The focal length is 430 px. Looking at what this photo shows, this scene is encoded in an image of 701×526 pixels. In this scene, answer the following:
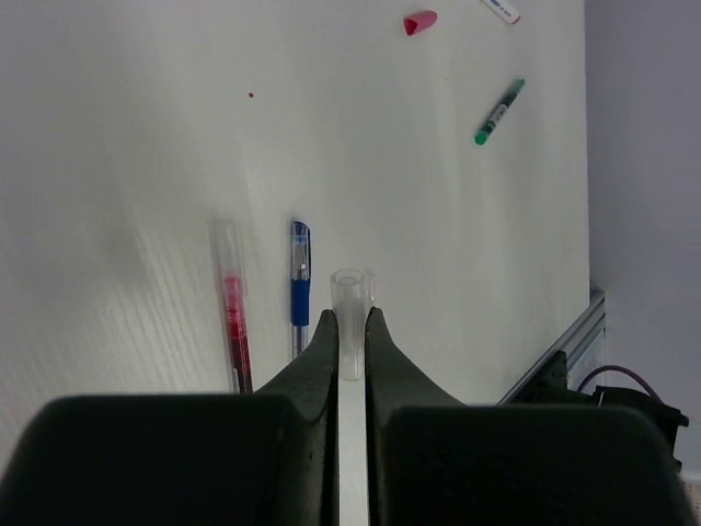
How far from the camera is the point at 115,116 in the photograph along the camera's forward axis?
0.638 ft

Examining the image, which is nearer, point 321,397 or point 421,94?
point 321,397

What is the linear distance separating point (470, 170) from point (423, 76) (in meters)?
0.104

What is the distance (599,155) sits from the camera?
0.688 meters

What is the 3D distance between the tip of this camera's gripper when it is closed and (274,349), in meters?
0.131

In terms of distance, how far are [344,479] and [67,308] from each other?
16.1 centimetres

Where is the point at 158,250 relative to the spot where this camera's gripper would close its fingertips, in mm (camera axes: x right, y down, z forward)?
(-97, -26, 63)

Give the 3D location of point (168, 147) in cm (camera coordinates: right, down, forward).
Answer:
(-9.4, -5.8, 21.2)

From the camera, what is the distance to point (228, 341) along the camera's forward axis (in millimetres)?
243

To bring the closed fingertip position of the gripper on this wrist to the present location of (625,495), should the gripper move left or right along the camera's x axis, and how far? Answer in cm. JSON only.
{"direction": "right", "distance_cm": 2.1}

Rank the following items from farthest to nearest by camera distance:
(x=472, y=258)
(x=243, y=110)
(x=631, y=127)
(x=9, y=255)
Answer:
(x=631, y=127), (x=472, y=258), (x=243, y=110), (x=9, y=255)

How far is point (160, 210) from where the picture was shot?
212mm

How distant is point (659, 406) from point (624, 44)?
510 mm

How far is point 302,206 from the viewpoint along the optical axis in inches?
10.78

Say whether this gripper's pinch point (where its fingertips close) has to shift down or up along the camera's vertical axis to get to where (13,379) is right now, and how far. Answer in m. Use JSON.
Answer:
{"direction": "down", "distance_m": 0.029}

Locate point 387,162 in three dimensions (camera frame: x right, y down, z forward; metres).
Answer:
(0.023, -0.077, 0.326)

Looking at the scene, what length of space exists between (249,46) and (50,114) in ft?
0.356

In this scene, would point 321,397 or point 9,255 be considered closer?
point 321,397

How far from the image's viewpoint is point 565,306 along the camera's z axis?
0.624m

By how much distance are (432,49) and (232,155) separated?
21.2cm

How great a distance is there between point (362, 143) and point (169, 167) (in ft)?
0.457

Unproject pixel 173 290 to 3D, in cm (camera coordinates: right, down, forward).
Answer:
(-9.4, 1.3, 22.0)

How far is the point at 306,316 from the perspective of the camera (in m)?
0.274

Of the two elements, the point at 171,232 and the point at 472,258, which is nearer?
the point at 171,232

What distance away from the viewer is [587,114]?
68.2cm

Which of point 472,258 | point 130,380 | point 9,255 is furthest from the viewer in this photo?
point 472,258

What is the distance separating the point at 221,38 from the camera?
0.227 metres
